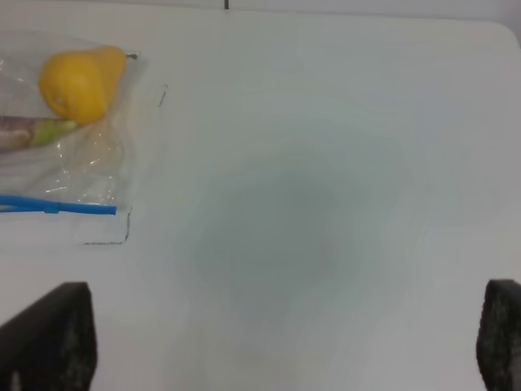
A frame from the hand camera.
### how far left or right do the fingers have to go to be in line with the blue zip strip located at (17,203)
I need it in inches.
Left by 7.7 inches

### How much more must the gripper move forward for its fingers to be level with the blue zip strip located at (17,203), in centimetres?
29.4 centimetres

